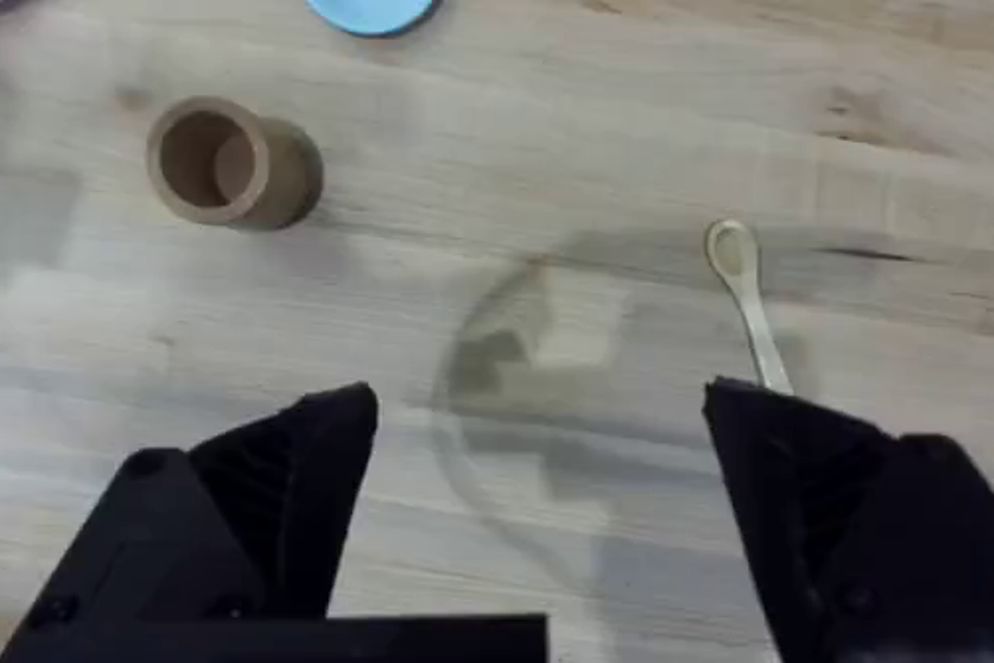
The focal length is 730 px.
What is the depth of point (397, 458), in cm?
40.5
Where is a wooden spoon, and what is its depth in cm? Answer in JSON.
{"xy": [749, 297], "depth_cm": 39.5}
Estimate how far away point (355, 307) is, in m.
0.40
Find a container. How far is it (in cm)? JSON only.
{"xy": [232, 163], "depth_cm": 39.3}
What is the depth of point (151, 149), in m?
0.33
